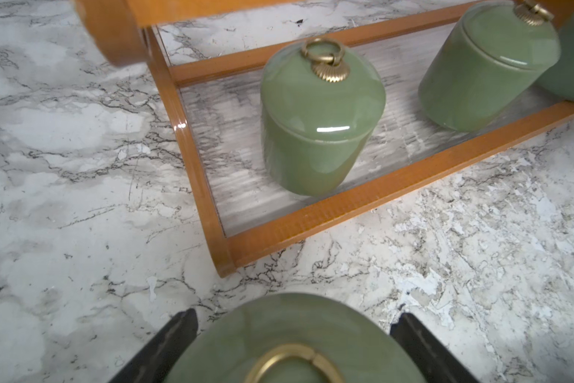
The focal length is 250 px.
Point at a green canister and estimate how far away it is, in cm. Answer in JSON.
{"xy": [502, 45], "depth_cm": 17.3}
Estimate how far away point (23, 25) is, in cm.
26.8
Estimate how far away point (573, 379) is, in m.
0.179
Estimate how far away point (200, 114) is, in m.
0.235
